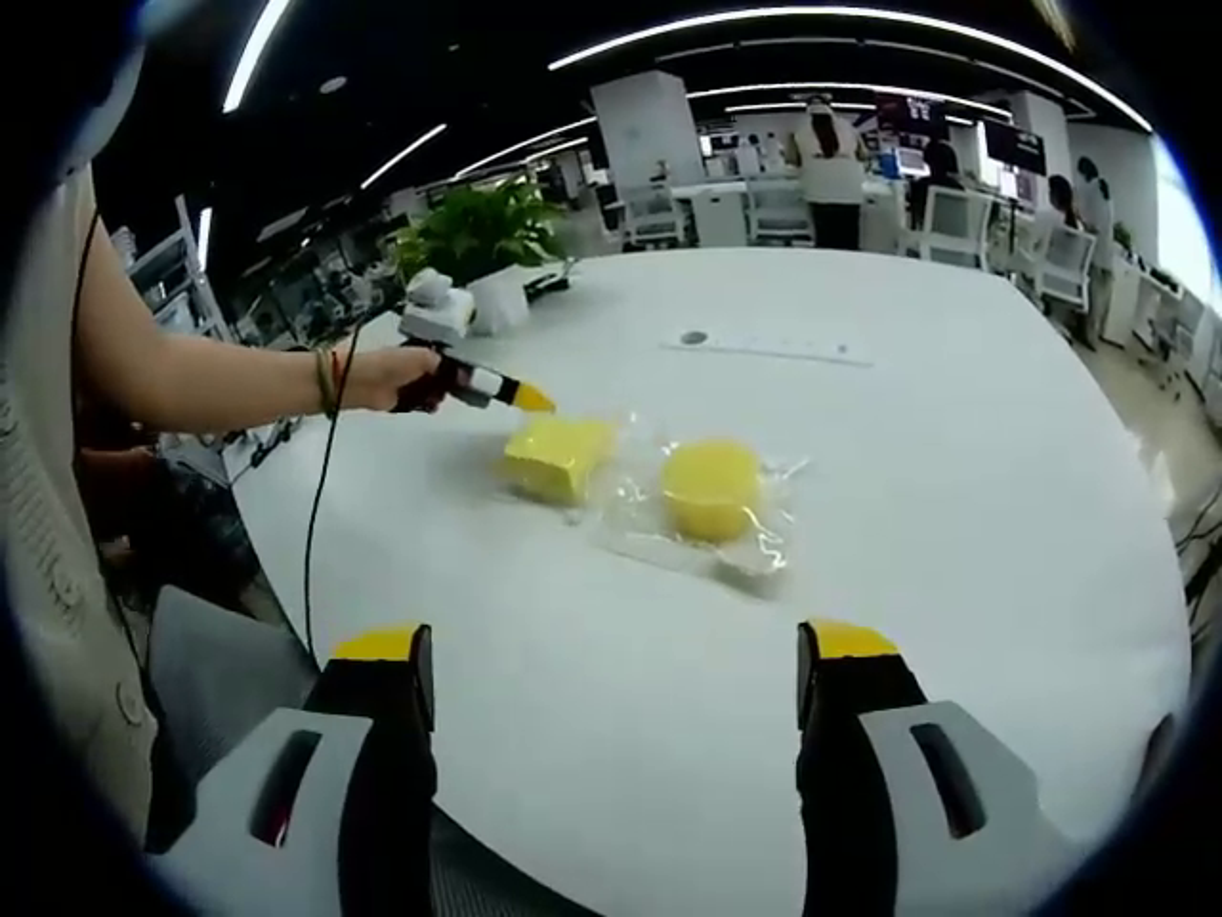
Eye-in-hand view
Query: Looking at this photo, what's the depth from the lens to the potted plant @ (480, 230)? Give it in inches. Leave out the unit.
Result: 25.4
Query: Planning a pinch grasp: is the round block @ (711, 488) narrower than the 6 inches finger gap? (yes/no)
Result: Yes
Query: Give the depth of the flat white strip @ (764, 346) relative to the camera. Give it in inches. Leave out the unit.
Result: 19.7
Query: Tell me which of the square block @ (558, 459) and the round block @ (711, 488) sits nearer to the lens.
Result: round block
